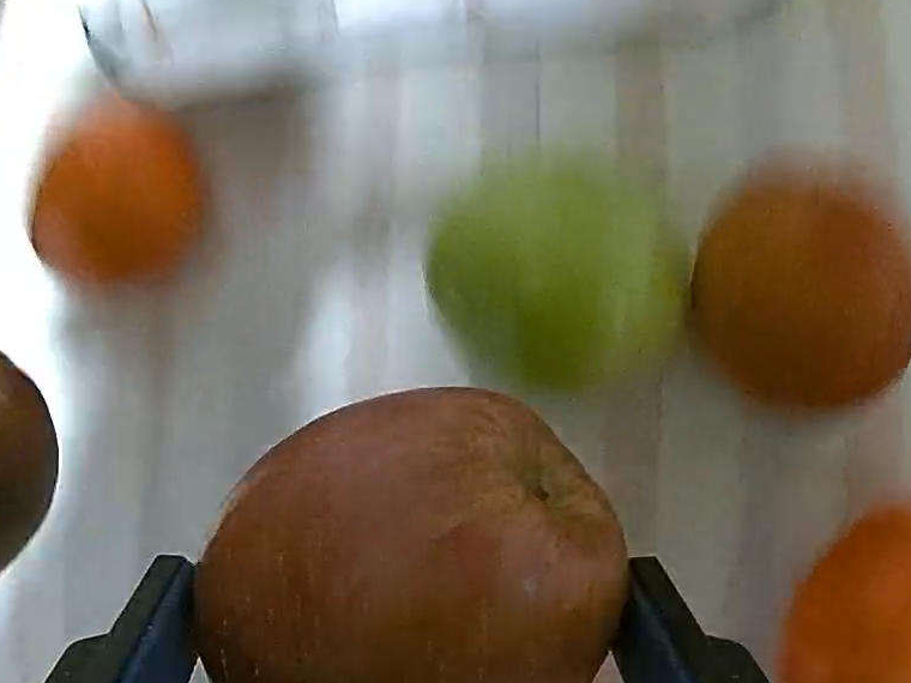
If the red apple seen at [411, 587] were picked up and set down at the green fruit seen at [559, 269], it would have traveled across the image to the right.
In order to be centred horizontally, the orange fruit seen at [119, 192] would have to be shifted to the right.
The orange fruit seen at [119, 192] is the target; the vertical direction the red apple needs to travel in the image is up.
